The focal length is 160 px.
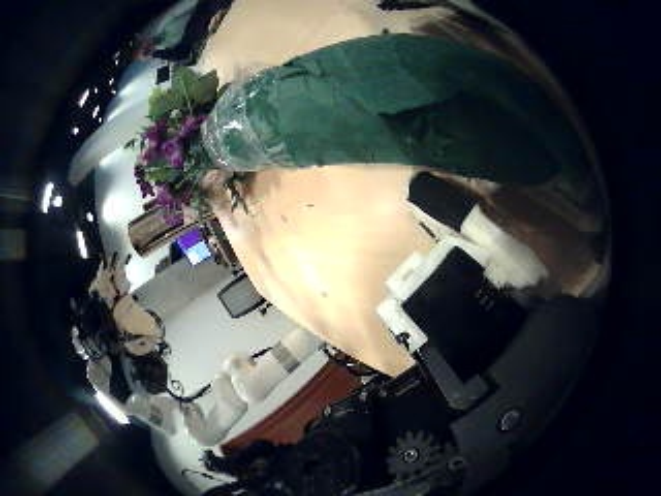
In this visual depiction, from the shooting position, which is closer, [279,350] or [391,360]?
[391,360]

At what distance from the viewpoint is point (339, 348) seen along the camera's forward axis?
0.29 metres

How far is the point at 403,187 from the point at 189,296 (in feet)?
9.35

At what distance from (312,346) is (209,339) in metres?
2.11

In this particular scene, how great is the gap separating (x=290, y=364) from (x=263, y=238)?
1.189 ft

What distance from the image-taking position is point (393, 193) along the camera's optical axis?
88mm

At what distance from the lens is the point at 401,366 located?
168 millimetres

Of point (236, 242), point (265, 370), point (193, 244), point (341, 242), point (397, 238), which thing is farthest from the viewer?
point (193, 244)

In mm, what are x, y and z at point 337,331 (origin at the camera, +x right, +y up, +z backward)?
(21, -153, -250)

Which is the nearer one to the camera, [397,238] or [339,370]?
[397,238]

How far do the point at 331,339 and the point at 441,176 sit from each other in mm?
334

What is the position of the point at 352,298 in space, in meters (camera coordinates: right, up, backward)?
(0.030, -0.062, -0.171)

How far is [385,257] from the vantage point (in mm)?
115

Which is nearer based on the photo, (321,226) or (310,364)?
(321,226)

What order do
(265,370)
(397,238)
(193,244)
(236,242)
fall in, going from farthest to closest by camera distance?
(193,244), (236,242), (265,370), (397,238)

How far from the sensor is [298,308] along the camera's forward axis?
0.34 meters

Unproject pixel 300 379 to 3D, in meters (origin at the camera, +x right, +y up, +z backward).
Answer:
(-0.289, -1.561, -1.435)

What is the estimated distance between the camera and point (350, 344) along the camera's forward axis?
240mm

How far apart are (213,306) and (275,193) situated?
2.50 m

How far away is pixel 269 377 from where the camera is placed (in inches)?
13.05

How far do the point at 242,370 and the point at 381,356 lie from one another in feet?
1.32

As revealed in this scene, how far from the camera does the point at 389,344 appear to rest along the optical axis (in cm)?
16.3

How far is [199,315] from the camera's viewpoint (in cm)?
171.9
